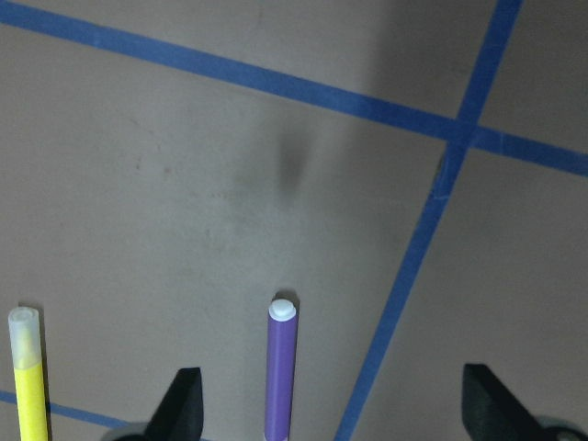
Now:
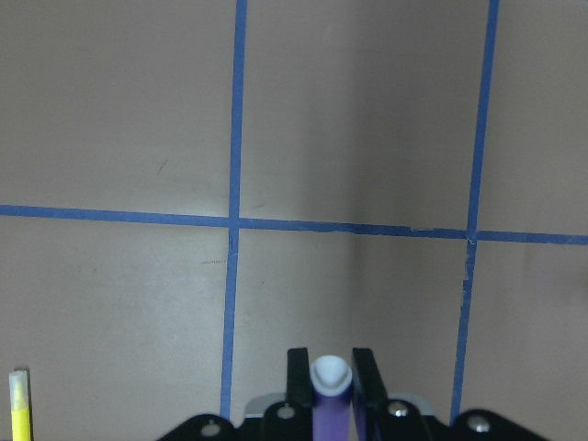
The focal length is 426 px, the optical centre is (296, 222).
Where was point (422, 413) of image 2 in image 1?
on the gripper
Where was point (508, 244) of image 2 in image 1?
out of view
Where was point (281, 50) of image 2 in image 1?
out of view
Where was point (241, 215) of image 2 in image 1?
[486, 121]
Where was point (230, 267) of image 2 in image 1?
[426, 220]
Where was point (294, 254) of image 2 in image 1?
[561, 220]
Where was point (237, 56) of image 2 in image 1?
out of view
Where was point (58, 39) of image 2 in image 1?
out of view
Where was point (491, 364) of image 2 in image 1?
out of view
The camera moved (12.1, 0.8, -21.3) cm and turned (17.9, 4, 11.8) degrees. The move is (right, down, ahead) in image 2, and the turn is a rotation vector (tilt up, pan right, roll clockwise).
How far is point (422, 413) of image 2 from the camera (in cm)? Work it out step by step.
In image 1: it moves with the camera, so can't triangulate
Depth by eye ≈ 11.0 cm
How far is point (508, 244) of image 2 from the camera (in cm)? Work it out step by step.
In image 1: out of view, so can't triangulate
Depth by eye ≈ 43.4 cm
